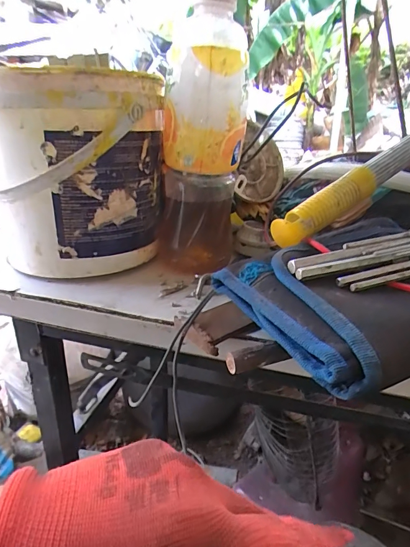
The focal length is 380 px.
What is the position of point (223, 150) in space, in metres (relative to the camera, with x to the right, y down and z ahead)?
(0.017, -0.118, 0.368)

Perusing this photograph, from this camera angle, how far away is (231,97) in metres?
0.35

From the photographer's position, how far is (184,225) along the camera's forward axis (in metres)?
0.41

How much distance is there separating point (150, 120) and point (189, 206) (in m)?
0.09

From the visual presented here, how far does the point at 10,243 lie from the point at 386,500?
107.0 cm

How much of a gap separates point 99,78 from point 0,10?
2.42m

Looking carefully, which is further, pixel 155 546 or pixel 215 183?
pixel 215 183

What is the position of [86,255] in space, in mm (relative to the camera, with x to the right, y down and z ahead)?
(-118, -18, 377)

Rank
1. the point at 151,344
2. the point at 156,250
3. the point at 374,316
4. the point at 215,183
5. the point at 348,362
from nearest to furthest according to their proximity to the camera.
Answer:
1. the point at 348,362
2. the point at 374,316
3. the point at 151,344
4. the point at 215,183
5. the point at 156,250

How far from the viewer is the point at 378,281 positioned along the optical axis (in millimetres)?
275

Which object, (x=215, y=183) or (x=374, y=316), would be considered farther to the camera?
(x=215, y=183)

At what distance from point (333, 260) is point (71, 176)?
23.3 cm

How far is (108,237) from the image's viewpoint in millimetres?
379

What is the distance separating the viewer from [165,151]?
0.39m

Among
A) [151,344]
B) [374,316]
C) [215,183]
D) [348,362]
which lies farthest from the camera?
[215,183]

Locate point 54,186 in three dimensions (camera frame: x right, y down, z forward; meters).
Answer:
(-0.135, -0.078, 0.340)

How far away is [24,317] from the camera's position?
0.38 metres

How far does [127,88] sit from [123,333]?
22.0 cm

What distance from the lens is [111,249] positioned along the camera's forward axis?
15.16 inches

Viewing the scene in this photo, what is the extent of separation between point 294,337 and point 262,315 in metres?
0.03

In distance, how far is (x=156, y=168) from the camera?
0.41m

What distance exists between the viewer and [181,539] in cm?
12.7

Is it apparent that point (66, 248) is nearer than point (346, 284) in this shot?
No
